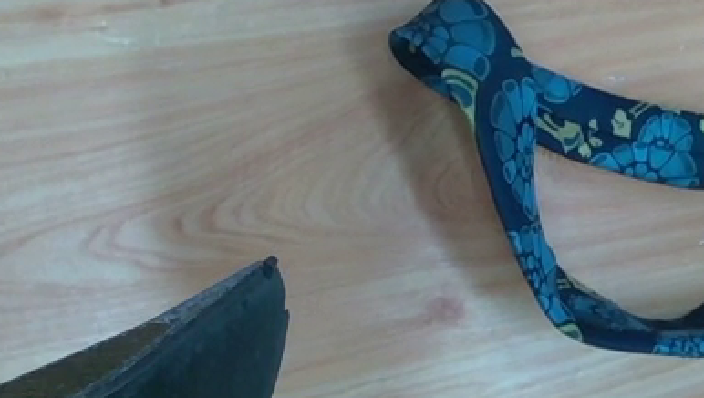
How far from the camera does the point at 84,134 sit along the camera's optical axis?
0.992 feet

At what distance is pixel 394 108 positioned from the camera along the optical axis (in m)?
0.32

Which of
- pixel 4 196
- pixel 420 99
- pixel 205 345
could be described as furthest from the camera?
pixel 420 99

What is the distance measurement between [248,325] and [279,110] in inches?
7.37

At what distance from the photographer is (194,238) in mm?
308

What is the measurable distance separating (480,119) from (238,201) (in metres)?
0.10

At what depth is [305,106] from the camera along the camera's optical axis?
31.4 cm

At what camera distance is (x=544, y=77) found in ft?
1.06

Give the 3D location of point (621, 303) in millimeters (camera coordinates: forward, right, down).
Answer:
(335, 119, 47)

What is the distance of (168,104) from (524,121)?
5.12 inches

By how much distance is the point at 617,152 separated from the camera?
32.1 cm

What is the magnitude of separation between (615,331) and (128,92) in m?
0.20

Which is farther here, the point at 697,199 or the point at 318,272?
the point at 697,199

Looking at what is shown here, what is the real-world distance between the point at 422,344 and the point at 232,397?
20.2 cm

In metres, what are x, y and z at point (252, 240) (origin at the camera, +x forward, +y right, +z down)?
(0.311, -0.035, 0.015)

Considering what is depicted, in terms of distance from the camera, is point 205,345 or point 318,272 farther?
point 318,272

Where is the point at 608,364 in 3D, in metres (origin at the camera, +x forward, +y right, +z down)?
(0.334, 0.112, 0.073)

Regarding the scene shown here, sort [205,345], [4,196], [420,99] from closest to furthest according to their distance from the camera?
[205,345] < [4,196] < [420,99]

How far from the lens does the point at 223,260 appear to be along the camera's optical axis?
31.0 centimetres

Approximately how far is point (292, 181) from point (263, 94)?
35 millimetres

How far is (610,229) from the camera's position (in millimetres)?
334

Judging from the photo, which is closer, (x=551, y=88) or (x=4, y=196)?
(x=4, y=196)

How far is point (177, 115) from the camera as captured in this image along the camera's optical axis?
307 millimetres
